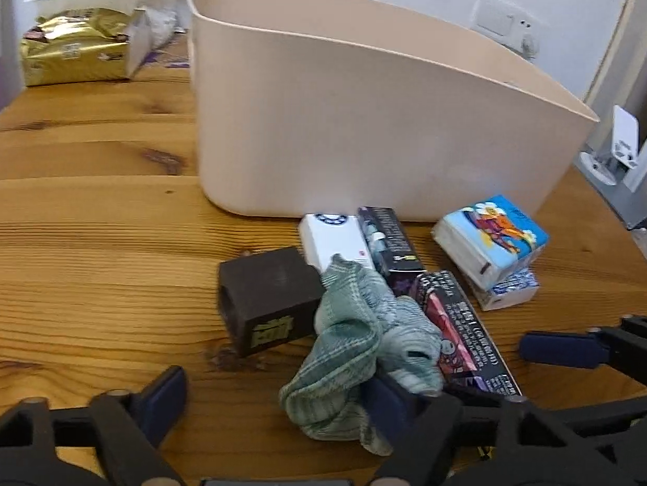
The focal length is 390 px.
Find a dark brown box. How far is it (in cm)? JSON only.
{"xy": [268, 294], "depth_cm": 16.5}
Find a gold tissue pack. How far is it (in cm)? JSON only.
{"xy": [88, 34], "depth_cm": 32.5}
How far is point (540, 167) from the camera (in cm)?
22.1
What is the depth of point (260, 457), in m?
0.15
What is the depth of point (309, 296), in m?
0.17
